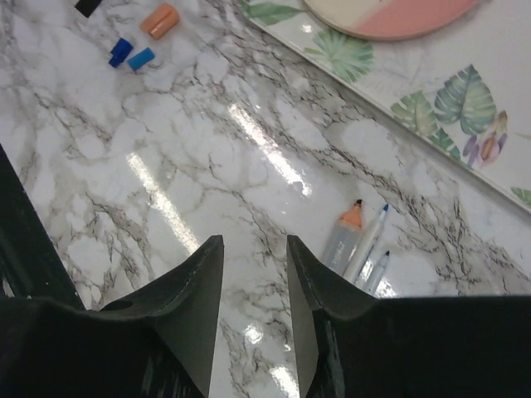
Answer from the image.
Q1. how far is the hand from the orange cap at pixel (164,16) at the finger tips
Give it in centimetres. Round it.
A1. approx. 33 cm

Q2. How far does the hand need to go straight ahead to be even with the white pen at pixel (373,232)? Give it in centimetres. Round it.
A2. approx. 9 cm

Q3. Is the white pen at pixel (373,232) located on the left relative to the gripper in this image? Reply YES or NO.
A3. NO

